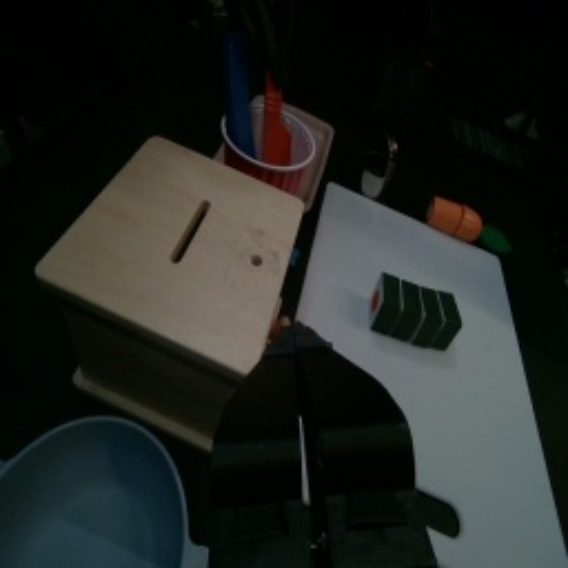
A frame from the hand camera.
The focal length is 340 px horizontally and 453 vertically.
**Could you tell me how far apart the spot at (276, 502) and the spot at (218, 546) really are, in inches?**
0.5

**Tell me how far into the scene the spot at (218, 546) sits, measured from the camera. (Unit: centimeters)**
6.7

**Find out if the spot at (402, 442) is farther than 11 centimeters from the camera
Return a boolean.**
False

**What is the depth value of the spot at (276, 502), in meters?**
0.070

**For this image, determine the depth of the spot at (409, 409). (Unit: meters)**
0.327

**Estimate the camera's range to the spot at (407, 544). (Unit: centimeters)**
6.6

